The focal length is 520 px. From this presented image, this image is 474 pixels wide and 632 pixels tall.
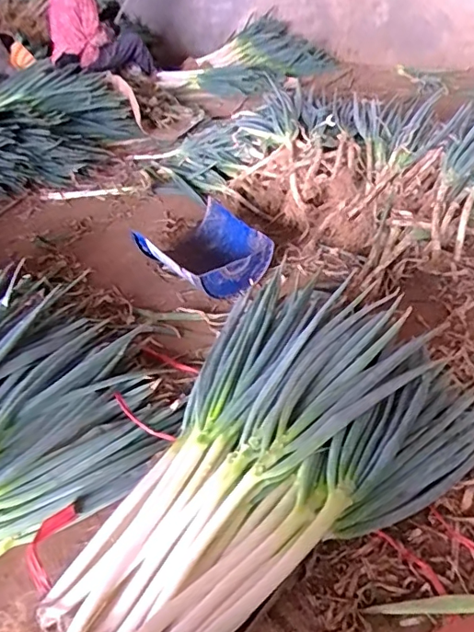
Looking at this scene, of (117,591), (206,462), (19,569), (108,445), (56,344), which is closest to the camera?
(117,591)

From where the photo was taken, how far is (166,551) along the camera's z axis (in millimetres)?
793

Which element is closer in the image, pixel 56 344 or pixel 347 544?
pixel 347 544

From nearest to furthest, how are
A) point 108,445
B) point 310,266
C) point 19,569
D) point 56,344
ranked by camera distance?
point 19,569, point 108,445, point 56,344, point 310,266

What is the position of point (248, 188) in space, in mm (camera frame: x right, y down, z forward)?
(50, -532, 2145)

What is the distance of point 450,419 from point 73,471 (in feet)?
2.434

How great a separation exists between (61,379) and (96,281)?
634 millimetres

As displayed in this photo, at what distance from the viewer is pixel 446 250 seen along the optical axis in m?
1.659

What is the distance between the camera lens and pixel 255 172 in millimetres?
2098

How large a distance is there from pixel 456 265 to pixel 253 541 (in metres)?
1.165

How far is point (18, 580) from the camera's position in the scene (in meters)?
0.948

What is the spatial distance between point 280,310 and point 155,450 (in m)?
0.397

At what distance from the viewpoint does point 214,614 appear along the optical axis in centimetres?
65.9

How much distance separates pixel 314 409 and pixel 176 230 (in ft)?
4.244

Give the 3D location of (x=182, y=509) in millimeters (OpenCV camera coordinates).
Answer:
(-86, 305, 829)

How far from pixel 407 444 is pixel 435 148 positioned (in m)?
1.470

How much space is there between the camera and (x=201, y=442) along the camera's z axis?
89.2 cm

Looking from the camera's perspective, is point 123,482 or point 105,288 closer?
point 123,482

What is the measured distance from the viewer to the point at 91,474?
1056 millimetres

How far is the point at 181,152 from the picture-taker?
2.694 m

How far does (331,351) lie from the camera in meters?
0.977

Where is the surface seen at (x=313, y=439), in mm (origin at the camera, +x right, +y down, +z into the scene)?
(122, 196, 831)
